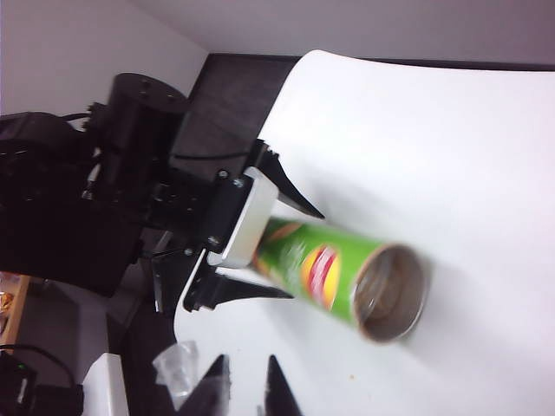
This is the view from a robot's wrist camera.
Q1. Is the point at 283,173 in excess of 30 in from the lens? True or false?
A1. False

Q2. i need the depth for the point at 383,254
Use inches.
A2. Roughly 10.7 in

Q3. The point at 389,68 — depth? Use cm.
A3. Roughly 41.7 cm

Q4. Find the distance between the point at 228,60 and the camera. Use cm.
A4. Roughly 274.8 cm

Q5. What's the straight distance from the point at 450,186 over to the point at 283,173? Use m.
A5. Roughly 0.142 m

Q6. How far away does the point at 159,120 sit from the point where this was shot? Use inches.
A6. Roughly 10.9 in

